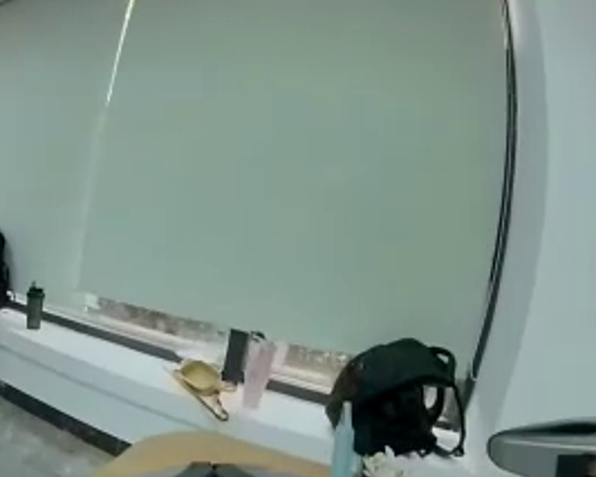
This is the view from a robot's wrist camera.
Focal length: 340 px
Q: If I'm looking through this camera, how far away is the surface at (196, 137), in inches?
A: Estimated at 52.8 in.
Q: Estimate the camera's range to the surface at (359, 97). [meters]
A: Approximately 1.299 m.
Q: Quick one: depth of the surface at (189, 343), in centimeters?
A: The depth is 143.0 cm.
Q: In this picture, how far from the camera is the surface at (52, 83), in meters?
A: Depth: 1.486 m.
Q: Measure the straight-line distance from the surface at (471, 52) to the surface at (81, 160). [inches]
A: About 68.2 in, straight-line.
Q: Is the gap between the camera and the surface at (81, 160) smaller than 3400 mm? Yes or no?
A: Yes.
